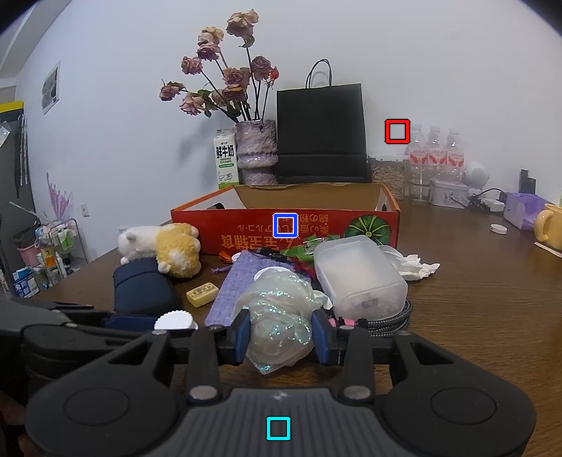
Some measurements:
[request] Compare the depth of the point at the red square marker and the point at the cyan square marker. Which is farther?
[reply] the point at the red square marker
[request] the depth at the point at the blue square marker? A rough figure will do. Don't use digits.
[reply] thirty-three centimetres
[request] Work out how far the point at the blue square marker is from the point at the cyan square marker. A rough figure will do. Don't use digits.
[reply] thirty centimetres
